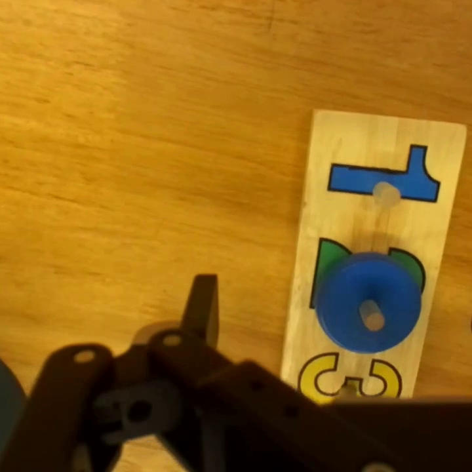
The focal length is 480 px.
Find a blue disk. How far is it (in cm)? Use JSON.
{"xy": [368, 277], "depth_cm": 17.4}
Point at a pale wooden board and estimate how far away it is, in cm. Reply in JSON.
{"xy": [359, 139], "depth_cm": 17.0}
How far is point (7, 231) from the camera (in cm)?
19.1
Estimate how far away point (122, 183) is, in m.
0.18
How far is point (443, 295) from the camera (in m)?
0.19
